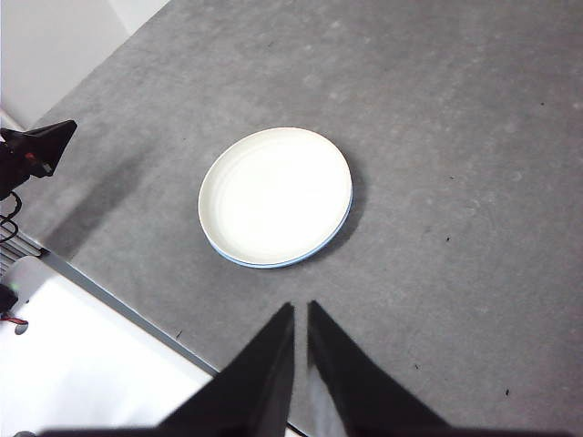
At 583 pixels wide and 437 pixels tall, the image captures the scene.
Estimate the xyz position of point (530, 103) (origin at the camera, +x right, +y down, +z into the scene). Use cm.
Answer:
(30.6, -15.1, 54.6)

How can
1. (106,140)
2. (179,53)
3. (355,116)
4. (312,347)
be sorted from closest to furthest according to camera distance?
(312,347), (355,116), (106,140), (179,53)

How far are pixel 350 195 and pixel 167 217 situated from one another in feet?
0.871

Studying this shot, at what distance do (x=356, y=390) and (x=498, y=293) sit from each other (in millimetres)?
406

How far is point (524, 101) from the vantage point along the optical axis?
551mm

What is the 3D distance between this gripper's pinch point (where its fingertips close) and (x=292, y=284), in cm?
36.7

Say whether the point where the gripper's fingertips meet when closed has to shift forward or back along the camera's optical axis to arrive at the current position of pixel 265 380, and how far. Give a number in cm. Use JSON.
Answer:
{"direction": "back", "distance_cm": 4.4}

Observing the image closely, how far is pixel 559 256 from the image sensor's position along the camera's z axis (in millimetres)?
434

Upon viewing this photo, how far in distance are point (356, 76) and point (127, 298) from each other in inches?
18.36

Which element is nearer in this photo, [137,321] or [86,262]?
[137,321]

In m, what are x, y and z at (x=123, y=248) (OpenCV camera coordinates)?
(-0.244, 0.043, 0.572)

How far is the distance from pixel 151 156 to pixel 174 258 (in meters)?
0.203

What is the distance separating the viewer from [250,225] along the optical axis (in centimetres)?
53.2

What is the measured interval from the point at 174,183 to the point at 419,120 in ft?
1.203

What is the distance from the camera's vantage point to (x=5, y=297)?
21.47 inches

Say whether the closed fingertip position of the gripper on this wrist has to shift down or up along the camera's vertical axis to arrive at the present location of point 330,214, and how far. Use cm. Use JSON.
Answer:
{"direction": "up", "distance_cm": 3.3}

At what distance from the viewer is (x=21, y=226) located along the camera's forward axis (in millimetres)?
637

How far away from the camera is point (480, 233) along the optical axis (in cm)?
46.6

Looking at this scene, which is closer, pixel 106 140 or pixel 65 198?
pixel 65 198

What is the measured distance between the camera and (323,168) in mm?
542

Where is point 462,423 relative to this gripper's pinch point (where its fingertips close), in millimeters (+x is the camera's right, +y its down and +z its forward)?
(147, 158, 252)

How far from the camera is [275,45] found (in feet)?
2.428

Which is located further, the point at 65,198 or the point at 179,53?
the point at 179,53

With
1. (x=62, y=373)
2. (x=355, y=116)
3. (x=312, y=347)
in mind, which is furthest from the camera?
(x=355, y=116)

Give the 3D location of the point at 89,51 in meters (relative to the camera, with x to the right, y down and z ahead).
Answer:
(-0.703, -0.558, 1.386)

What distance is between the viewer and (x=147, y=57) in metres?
0.811

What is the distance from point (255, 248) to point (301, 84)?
1.018ft
